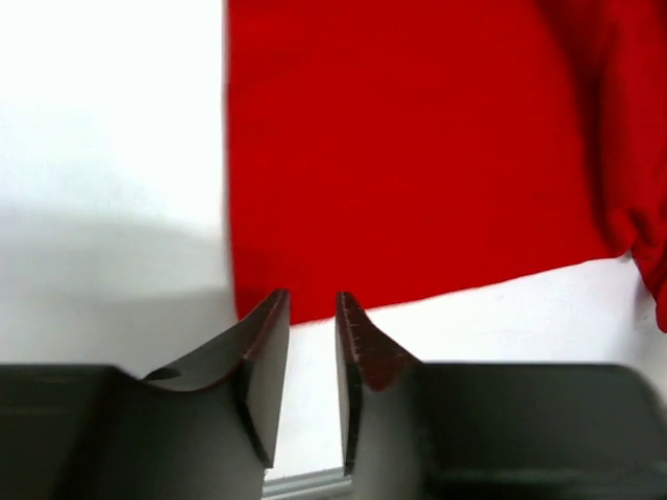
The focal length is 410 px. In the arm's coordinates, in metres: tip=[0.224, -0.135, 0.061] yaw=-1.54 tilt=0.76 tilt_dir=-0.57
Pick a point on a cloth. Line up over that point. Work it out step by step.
Cloth: at (427, 148)
Spot straight below the gripper: (266, 264)
Error right in the picture ≈ 0.089 m
Error up in the picture ≈ 0.051 m
Picture right, in the arm's axes = (cos(yaw), sin(yaw)) = (cos(-1.54), sin(-1.54)) = (0.031, -1.000)
Picture up, in the arm's axes = (-sin(yaw), cos(yaw)) = (1.000, 0.031)
Move = error right · picture right + error up · picture up = 0.089 · (0.031, -1.000) + 0.051 · (1.000, 0.031) = (0.054, -0.087) m
New position = tip + move = (0.224, -0.135) + (0.054, -0.087) = (0.278, -0.222) m
Distance to move = √(0.054² + (-0.087)²) = 0.102 m
Lined up already (within 0.02 m)? 0.102 ≥ 0.02, so no
